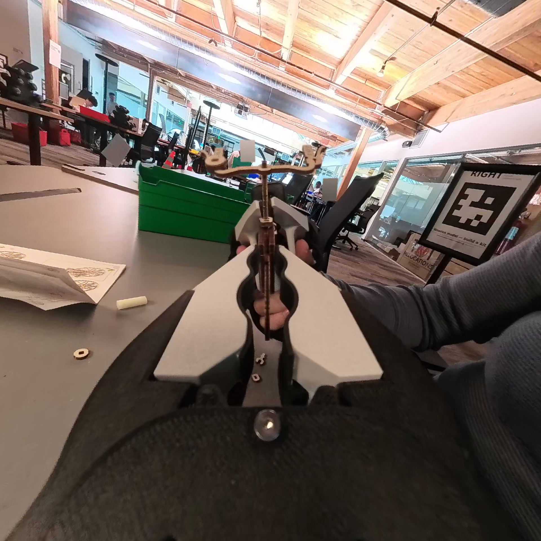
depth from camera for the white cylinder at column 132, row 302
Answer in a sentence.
It's 0.241 m away.

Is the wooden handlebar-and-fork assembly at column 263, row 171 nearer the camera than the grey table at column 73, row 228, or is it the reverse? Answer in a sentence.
That's the wooden handlebar-and-fork assembly.

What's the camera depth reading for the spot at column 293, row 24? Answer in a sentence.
Its depth is about 3.691 m.

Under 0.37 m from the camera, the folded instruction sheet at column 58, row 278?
yes

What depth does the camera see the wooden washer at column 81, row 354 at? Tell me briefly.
0.180 m or so.

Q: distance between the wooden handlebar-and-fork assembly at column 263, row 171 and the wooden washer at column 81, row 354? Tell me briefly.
0.197 m or so.

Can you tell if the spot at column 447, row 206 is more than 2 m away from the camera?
no

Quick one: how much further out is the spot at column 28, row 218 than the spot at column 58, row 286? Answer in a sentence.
I'd say 0.166 m.

